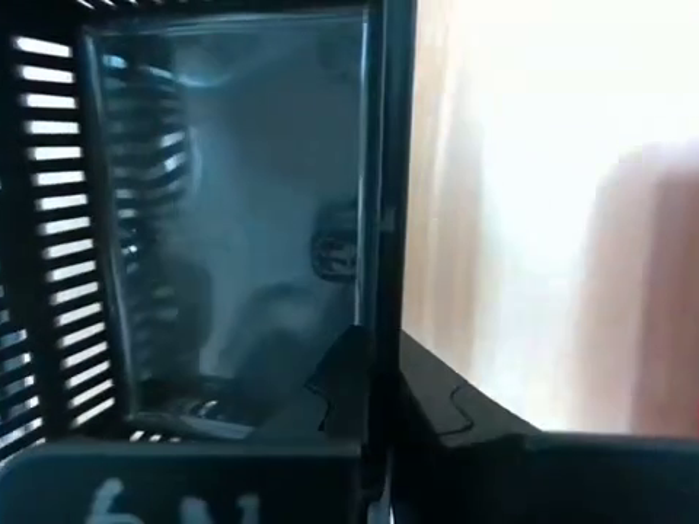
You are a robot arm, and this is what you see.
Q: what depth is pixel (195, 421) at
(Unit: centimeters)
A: about 16.1 cm
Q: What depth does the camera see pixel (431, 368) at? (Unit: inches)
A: about 3.2 in
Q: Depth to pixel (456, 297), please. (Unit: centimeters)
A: about 16.0 cm
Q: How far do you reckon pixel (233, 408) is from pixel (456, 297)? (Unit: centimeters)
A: about 8.6 cm
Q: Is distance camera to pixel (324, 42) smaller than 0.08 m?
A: no
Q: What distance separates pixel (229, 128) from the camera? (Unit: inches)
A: about 5.9 in
